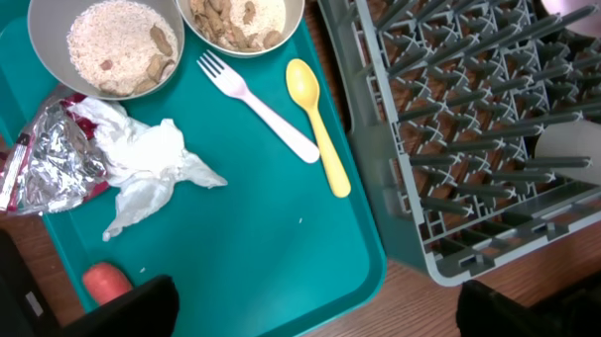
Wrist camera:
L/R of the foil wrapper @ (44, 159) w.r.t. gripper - left
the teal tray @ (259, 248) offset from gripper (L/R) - left by 64 millimeters
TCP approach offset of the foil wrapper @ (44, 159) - 182 millimeters
